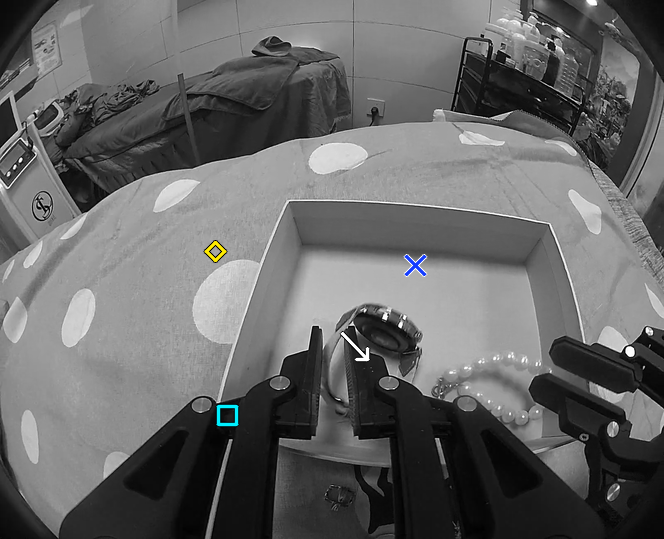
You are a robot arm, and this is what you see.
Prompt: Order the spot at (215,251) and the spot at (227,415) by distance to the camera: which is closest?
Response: spot at (227,415)

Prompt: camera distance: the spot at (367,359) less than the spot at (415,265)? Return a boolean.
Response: True

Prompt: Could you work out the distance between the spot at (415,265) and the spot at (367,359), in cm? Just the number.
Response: 11.1

